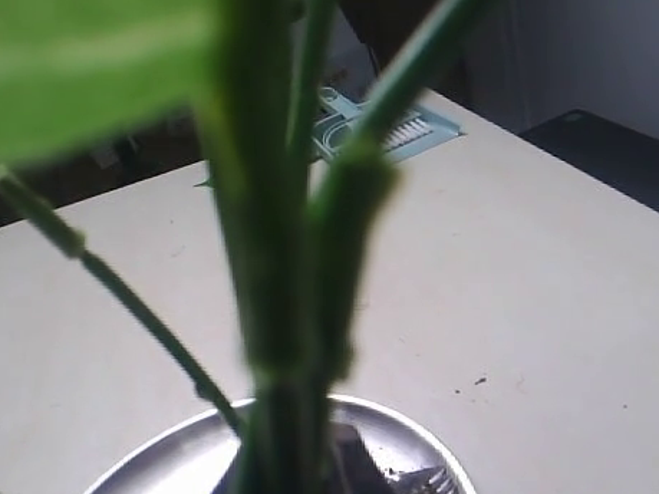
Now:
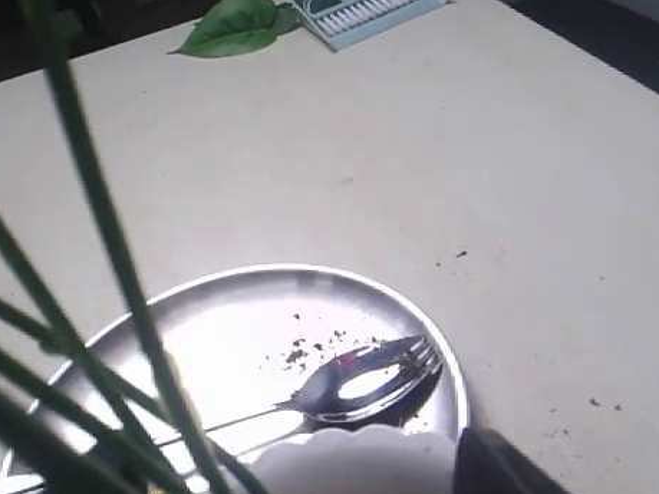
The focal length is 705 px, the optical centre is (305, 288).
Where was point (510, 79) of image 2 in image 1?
[522, 206]
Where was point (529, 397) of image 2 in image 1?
out of view
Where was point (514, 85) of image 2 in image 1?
[526, 211]
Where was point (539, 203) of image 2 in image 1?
[556, 328]
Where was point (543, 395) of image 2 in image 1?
out of view
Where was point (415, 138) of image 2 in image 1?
[431, 264]
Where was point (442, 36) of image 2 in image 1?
[455, 166]
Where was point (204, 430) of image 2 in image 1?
out of view
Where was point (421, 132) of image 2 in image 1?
[436, 258]
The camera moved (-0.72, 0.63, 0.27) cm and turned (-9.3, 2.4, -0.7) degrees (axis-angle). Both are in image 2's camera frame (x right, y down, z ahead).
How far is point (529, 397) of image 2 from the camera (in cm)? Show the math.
Same point in image 1: out of view, so can't triangulate
Depth by eye ≈ 29.2 cm
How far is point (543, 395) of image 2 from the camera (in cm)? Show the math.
Same point in image 1: out of view, so can't triangulate
Depth by eye ≈ 29.1 cm
